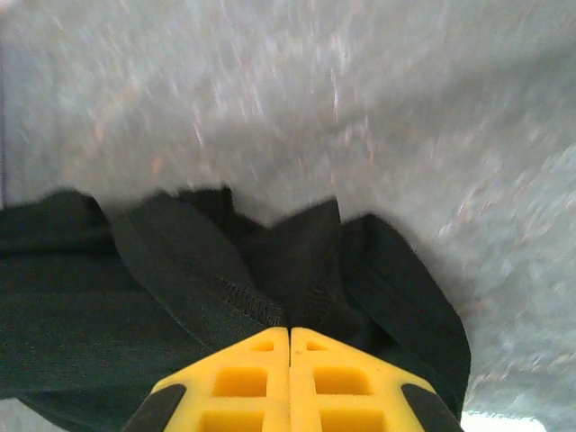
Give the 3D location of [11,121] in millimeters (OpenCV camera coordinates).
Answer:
(-417, -137, 518)

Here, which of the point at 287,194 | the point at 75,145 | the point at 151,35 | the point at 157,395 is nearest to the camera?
the point at 157,395

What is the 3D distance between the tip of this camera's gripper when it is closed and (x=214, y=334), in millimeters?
63

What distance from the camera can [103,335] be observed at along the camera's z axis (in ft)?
0.561

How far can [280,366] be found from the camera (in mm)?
70

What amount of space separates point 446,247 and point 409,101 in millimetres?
98

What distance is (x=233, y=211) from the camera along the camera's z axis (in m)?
0.298

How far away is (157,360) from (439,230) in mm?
176

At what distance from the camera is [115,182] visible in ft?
1.263

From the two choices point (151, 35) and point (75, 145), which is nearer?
point (151, 35)

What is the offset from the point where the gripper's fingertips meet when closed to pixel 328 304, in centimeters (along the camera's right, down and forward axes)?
(1.6, 0.5, 6.3)

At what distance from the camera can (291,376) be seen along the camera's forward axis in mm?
66

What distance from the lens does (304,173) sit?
10.61 inches

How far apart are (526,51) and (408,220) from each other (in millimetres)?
118

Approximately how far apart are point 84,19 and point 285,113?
1.119 ft

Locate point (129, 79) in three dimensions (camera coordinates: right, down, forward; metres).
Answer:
(-0.179, -0.146, 0.384)

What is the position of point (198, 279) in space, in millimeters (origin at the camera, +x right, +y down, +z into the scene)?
(-41, 29, 155)

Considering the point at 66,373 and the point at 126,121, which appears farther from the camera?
the point at 126,121

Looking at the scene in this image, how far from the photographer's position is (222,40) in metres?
0.319

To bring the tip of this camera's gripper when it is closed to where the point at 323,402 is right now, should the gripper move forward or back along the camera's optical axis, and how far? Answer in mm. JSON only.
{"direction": "back", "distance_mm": 35}

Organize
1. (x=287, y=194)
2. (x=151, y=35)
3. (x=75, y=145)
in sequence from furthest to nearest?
(x=75, y=145), (x=151, y=35), (x=287, y=194)

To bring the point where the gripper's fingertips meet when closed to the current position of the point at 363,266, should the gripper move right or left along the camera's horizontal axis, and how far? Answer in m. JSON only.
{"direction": "right", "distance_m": 0.044}

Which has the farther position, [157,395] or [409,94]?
[409,94]

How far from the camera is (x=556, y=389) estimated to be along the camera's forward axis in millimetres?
187

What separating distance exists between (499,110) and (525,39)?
0.042 meters

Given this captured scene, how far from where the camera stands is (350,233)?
0.233 metres

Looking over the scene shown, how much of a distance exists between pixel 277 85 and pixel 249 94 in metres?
0.028
